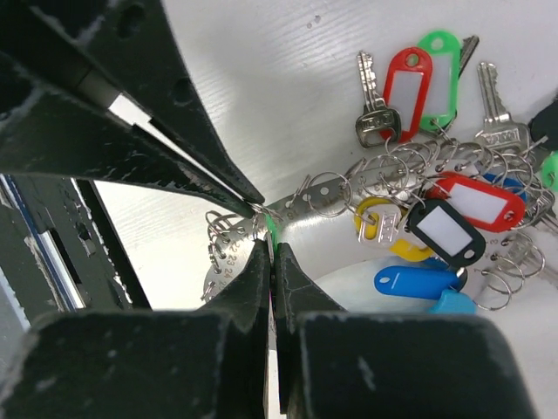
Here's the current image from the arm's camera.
<question>Reading the picture as a north-up map, is the green tag located at (440, 44) further south than the blue handle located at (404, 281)?
(A) yes
(B) no</question>
<answer>B</answer>
<question>If one arm comes in from the left edge of the photo and another from the right, which arm is farther from the blue handle, right or left?
(A) left
(B) right</question>
<answer>A</answer>
<question>If I poke the green tag located at (440, 44) on its right side, will it slide toward the centre of the photo?
(A) no
(B) yes</question>
<answer>B</answer>
<question>If this photo were rotated 180 degrees, would the blue handle end up right of centre?
(A) yes
(B) no</question>
<answer>B</answer>
